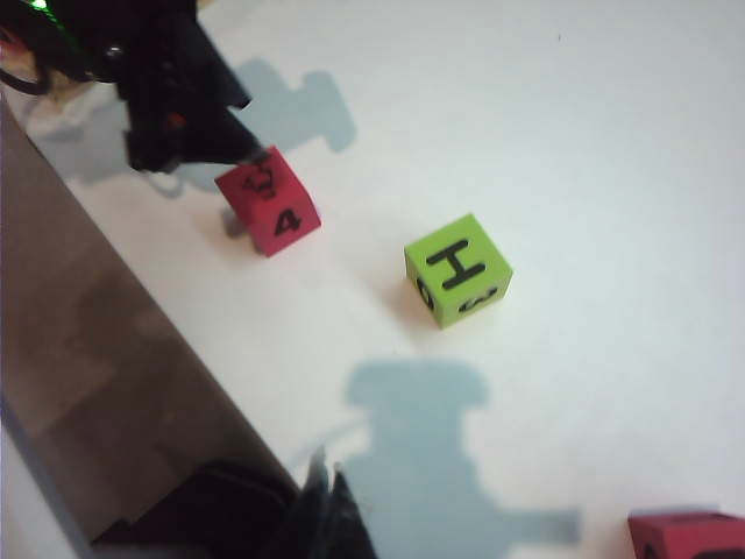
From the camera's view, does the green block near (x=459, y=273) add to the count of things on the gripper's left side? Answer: no
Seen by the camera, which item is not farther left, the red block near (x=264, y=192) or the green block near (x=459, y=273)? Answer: the green block
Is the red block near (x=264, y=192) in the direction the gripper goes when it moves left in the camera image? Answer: yes
